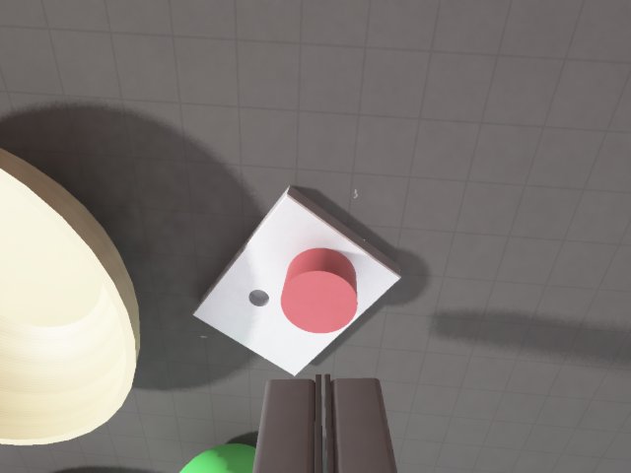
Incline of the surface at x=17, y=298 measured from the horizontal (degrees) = 0 deg
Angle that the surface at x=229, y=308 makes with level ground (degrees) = 0 deg
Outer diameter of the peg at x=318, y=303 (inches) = 1 inch
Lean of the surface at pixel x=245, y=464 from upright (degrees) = 16 deg
